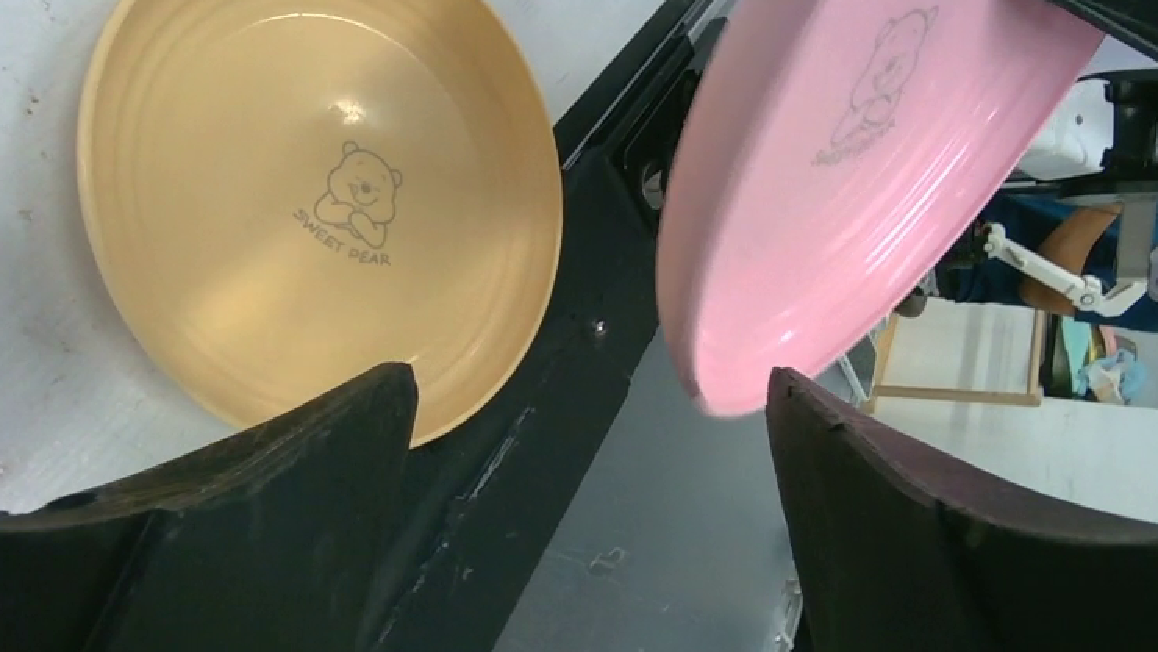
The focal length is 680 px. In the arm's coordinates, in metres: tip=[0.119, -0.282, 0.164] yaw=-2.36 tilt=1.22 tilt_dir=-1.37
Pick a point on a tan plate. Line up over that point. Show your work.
Tan plate: at (319, 166)
Going straight down, the gripper lands at: (234, 350)
Gap right in the image ~ 0.029 m
Gap up in the image ~ 0.069 m
Image right, in the arm's axes = (cos(yaw), sin(yaw)) = (cos(-2.36), sin(-2.36)) = (-0.710, -0.704)
Image up, in the arm's axes = (-sin(yaw), cos(yaw)) = (0.704, -0.710)
Move = gap right * image right + gap up * image up = 0.029 * (-0.710, -0.704) + 0.069 * (0.704, -0.710) = (0.028, -0.069) m
Goal = tip + move = (0.119, -0.282) + (0.028, -0.069) = (0.147, -0.351) m
Length of the move = sqrt(0.028**2 + (-0.069)**2) = 0.074 m
Lined up to begin with (within 0.02 m)? 0.074 >= 0.02, so no
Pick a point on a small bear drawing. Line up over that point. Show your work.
Small bear drawing: at (355, 205)
Going straight down, the gripper lands at: (234, 350)
Gap right in the image ~ 0.045 m
Gap up in the image ~ 0.057 m
Image right, in the arm's axes = (cos(yaw), sin(yaw)) = (cos(-2.36), sin(-2.36)) = (-0.710, -0.704)
Image up, in the arm's axes = (-sin(yaw), cos(yaw)) = (0.704, -0.710)
Move = gap right * image right + gap up * image up = 0.045 * (-0.710, -0.704) + 0.057 * (0.704, -0.710) = (0.008, -0.072) m
Goal = tip + move = (0.119, -0.282) + (0.008, -0.072) = (0.127, -0.354) m
Length of the move = sqrt(0.008**2 + (-0.072)**2) = 0.072 m
Lined up to begin with (within 0.02 m)? 0.072 >= 0.02, so no
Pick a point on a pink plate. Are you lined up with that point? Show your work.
Pink plate: at (894, 69)
Going straight down, the gripper lands at: (234, 350)
Gap right in the image ~ 0.070 m
Gap up in the image ~ 0.081 m
Image right, in the arm's axes = (cos(yaw), sin(yaw)) = (cos(-2.36), sin(-2.36)) = (-0.710, -0.704)
Image up, in the arm's axes = (-sin(yaw), cos(yaw)) = (0.704, -0.710)
Move = gap right * image right + gap up * image up = 0.070 * (-0.710, -0.704) + 0.081 * (0.704, -0.710) = (0.007, -0.107) m
Goal = tip + move = (0.119, -0.282) + (0.007, -0.107) = (0.126, -0.389) m
Length of the move = sqrt(0.007**2 + (-0.107)**2) = 0.107 m
Lined up (within 0.02 m)? 0.107 >= 0.02, so no
